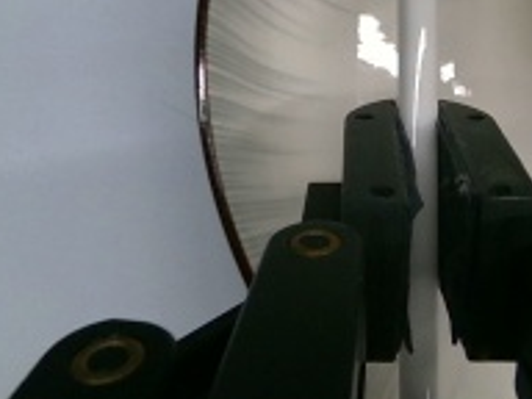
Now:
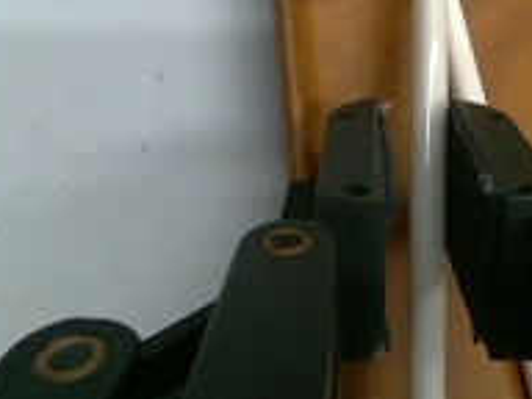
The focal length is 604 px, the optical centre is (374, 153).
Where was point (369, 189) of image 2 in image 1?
on the gripper
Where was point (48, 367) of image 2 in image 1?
on the gripper
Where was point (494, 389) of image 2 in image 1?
out of view
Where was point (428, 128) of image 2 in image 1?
moved
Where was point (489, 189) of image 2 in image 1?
on the gripper
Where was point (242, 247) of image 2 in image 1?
on the gripper
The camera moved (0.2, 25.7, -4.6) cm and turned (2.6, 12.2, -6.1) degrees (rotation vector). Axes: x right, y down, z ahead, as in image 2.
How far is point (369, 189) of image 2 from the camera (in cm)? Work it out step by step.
Match in image 1: it moves with the camera, so can't triangulate
Depth ≈ 7.6 cm
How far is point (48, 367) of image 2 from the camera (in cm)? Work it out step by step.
Match in image 1: it moves with the camera, so can't triangulate
Depth ≈ 5.8 cm
